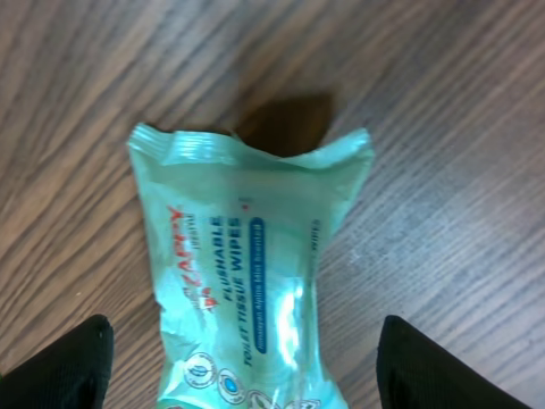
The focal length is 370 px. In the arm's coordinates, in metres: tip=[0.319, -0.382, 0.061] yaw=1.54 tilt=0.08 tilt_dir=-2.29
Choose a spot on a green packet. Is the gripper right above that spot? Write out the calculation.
Green packet: at (244, 208)
Going straight down, the gripper lands at: (241, 277)
Error right in the image ≈ 0.000 m
Error up in the image ≈ 0.022 m
Image right, in the arm's axes = (cos(yaw), sin(yaw)) = (cos(1.54), sin(1.54)) = (0.031, 1.000)
Image up, in the arm's axes = (-sin(yaw), cos(yaw)) = (-1.000, 0.031)
Move = error right × image right + error up × image up = 0.000 × (0.031, 1.000) + 0.022 × (-1.000, 0.031) = (-0.022, 0.001) m
Target = tip + move = (0.319, -0.382) + (-0.022, 0.001) = (0.297, -0.381) m
Distance to move = √((-0.022)² + 0.001²) = 0.022 m
Lined up (within 0.02 m)? 0.022 ≥ 0.02, so no
